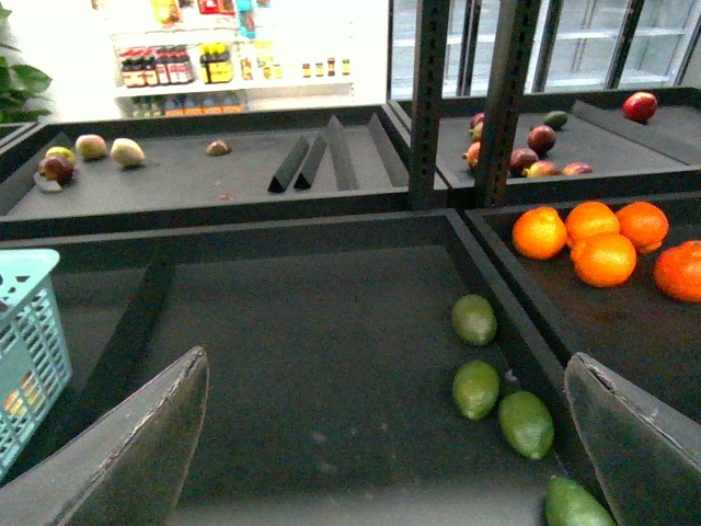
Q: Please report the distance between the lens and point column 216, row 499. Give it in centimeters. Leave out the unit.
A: 48.3
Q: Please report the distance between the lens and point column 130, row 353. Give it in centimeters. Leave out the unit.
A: 65.8
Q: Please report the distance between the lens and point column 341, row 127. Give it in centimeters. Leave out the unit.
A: 149.3
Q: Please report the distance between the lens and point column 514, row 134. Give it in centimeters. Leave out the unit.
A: 82.1
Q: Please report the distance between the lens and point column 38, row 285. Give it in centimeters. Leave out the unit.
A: 49.5
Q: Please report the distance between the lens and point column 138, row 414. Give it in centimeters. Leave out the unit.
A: 7.5
